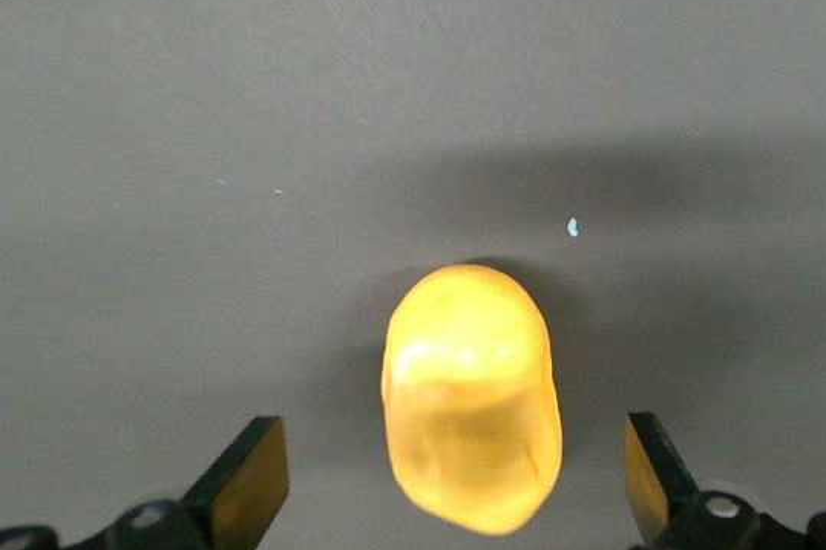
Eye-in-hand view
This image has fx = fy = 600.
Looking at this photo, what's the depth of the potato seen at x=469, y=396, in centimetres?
17.6 cm
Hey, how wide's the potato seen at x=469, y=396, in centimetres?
5.5 cm
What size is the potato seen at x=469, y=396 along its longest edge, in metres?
0.089 m
